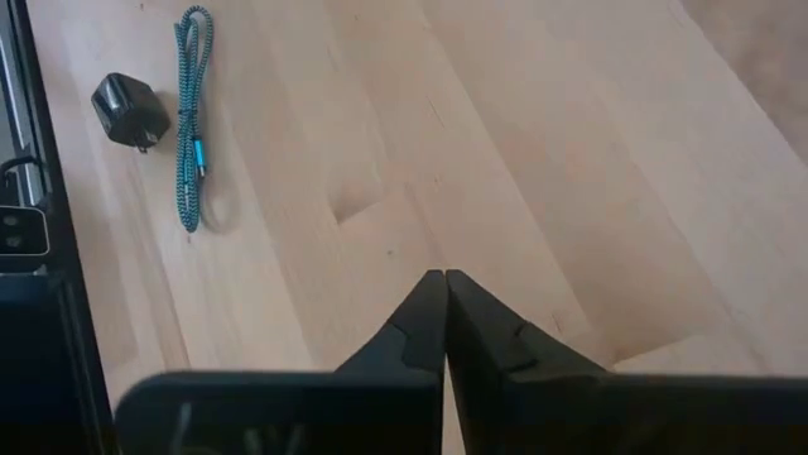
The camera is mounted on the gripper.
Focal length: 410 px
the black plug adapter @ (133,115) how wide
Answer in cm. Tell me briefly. It measures about 4.2 cm.
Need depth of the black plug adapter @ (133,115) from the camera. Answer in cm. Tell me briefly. Around 27.3 cm.
